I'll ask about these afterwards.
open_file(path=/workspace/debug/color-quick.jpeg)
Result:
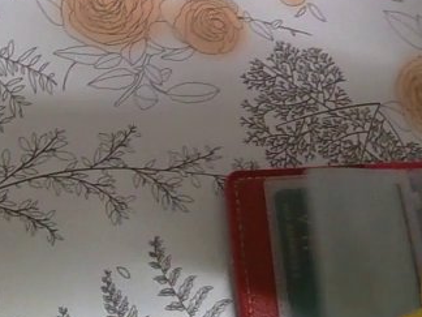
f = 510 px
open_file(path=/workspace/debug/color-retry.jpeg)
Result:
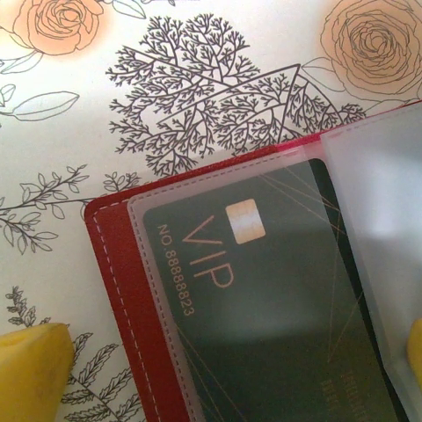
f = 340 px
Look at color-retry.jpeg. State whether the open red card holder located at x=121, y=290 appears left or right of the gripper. left
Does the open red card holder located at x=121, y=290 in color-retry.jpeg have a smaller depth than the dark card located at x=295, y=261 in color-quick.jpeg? Yes.
